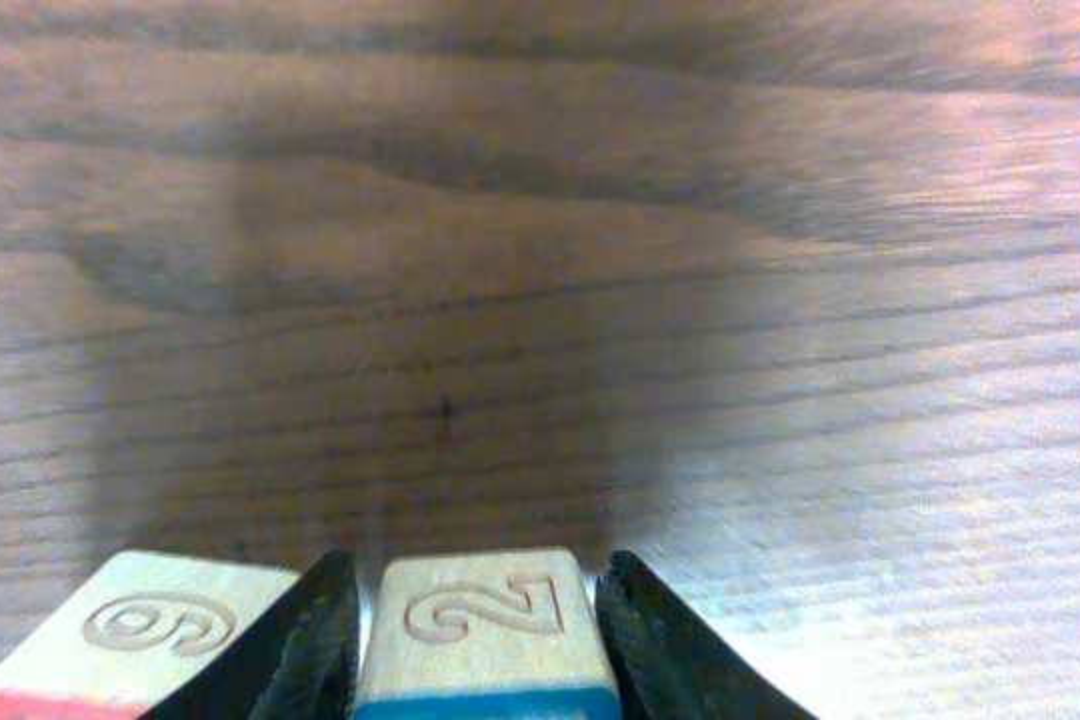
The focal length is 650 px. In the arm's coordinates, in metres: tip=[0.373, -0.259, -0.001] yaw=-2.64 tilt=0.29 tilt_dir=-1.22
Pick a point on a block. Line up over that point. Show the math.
Block: at (483, 651)
Spot straight below the gripper: (466, 590)
Error right in the picture ≈ 0.002 m
Error up in the picture ≈ 0.005 m (measured in the arm's xy plane; from this camera angle, the point appears below the landing spot)
Picture right, in the arm's axes = (cos(yaw), sin(yaw)) = (cos(-2.64), sin(-2.64)) = (-0.877, -0.481)
Picture up, in the arm's axes = (-sin(yaw), cos(yaw)) = (0.481, -0.877)
Move = error right × picture right + error up × picture up = 0.002 × (-0.877, -0.481) + 0.005 × (0.481, -0.877) = (0.001, -0.005) m
New position = tip + move = (0.373, -0.259) + (0.001, -0.005) = (0.374, -0.264) m
Distance to move = √(0.001² + (-0.005)²) = 0.005 m
Lined up to begin with (within 0.02 m)? 0.005 < 0.02, so yes
